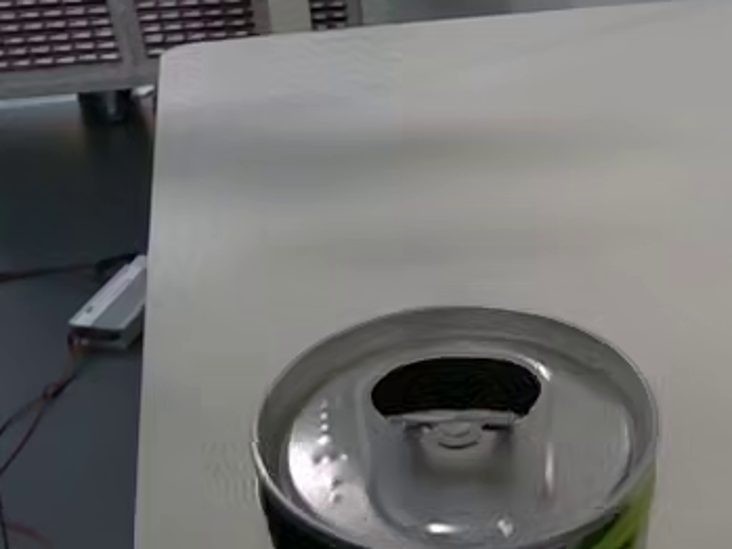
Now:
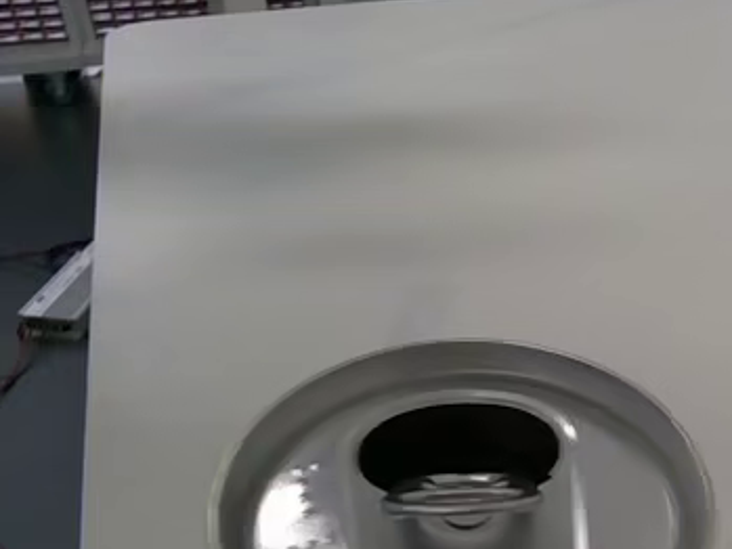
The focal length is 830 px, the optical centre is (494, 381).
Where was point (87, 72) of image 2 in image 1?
[137, 91]
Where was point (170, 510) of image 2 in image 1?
[215, 482]
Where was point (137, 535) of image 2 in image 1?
[184, 503]
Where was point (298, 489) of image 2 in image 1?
[323, 418]
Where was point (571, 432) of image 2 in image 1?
[547, 377]
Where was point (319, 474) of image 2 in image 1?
[340, 408]
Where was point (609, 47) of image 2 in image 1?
[638, 65]
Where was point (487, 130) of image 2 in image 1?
[517, 145]
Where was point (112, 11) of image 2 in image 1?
[163, 33]
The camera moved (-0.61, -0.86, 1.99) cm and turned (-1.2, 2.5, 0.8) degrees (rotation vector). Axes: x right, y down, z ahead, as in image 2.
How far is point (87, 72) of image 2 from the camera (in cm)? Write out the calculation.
In image 1: (137, 91)
Lens distortion: small
With the camera's turn undone = (137, 91) rotated by (1.2, -2.5, -0.8) degrees = (86, 71)
Parallax in x = 86 - 87 = -1 px, too small to triangulate
Estimated depth ≈ 303.8 cm
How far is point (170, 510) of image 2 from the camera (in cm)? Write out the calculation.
In image 1: (215, 482)
Lens distortion: small
With the camera's turn undone = (215, 482) rotated by (1.2, -2.5, -0.8) degrees = (176, 470)
Parallax in y = 470 - 510 = -40 px
Pixels from centre = 470 - 381 = 89 px
Depth = (focal length * move down - pixels from centre * move ahead) / parallax = (830 * (-0.86) - 89 * 1.99) / (-40) = (-713.8 - 177.11) / (-40) = -890.91 / (-40) = 22.3 cm
